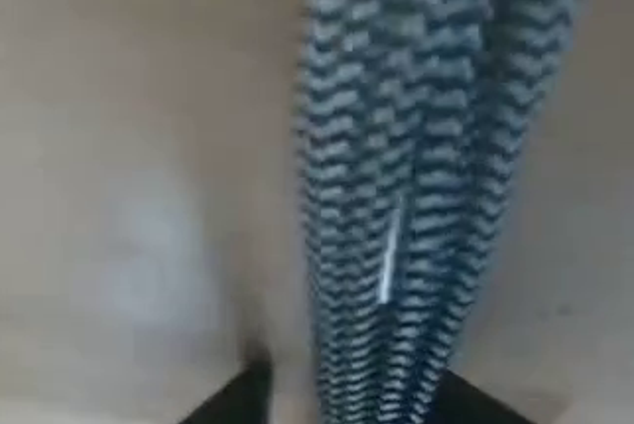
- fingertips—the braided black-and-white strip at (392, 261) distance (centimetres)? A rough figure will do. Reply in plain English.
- I estimate 3 cm.
